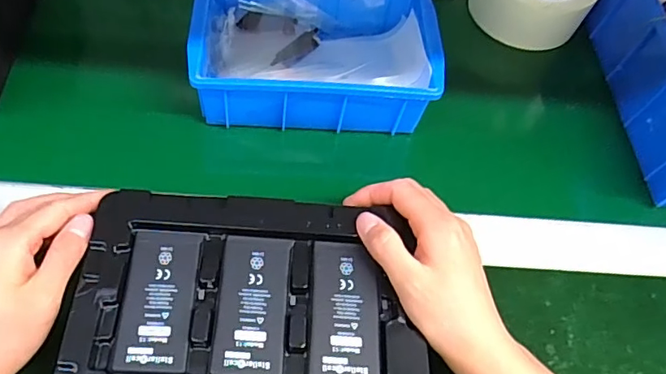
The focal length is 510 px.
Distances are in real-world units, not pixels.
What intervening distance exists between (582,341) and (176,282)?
286 millimetres

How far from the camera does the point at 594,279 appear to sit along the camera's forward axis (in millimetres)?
407

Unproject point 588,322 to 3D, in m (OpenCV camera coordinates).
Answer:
(0.184, 0.098, 0.390)

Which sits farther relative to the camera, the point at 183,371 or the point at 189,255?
the point at 189,255

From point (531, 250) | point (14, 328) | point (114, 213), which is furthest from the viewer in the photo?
point (531, 250)

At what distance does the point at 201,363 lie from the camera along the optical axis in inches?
11.93

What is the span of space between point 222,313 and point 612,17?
0.448 meters

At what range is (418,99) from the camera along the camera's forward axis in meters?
0.404

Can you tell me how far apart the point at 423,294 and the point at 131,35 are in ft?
1.420

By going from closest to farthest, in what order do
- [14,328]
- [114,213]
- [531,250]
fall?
[14,328]
[114,213]
[531,250]

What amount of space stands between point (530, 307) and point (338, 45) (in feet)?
0.910

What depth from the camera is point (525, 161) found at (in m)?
0.586

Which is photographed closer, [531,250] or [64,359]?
[64,359]

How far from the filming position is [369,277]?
34.0cm

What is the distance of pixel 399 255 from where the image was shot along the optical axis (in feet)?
1.055

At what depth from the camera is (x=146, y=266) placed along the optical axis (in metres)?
0.324

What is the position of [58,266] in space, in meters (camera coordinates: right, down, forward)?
(-0.172, 0.050, 0.309)

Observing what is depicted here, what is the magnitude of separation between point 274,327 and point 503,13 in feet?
1.228

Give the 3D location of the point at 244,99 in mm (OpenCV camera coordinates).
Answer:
(-70, -70, 402)

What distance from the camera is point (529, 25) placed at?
497mm

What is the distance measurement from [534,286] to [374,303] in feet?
0.454

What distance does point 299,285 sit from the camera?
33.1 centimetres

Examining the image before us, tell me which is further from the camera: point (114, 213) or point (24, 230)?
point (114, 213)
